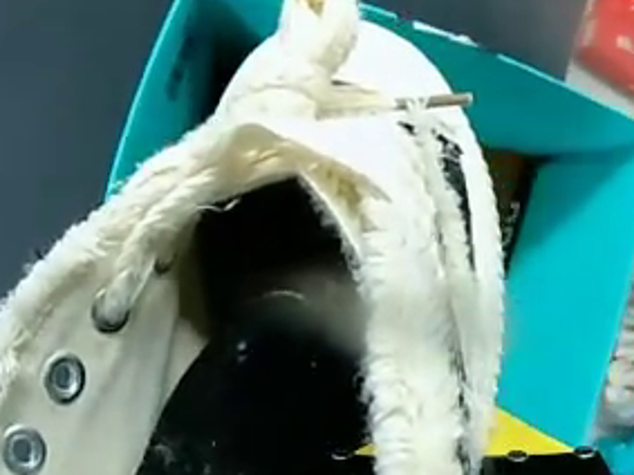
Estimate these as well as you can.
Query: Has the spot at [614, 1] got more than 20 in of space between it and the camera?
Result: yep
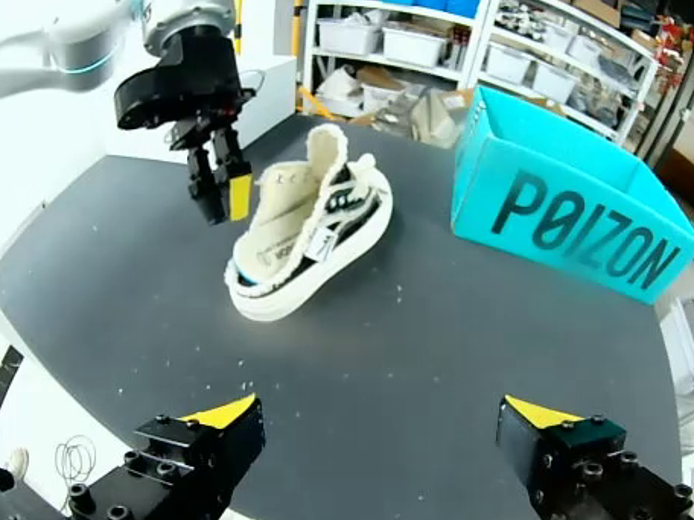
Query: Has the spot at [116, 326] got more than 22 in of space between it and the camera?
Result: nope
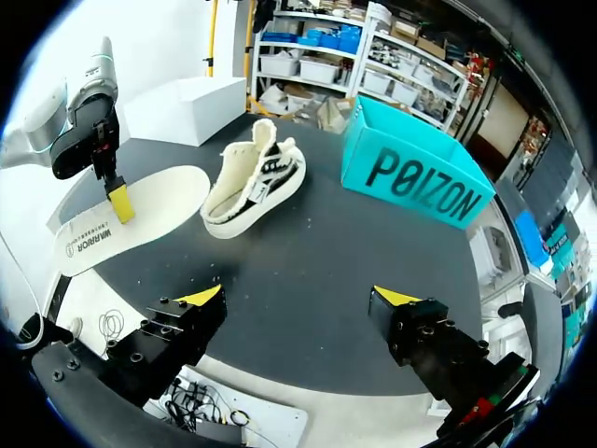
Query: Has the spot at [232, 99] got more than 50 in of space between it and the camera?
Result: nope
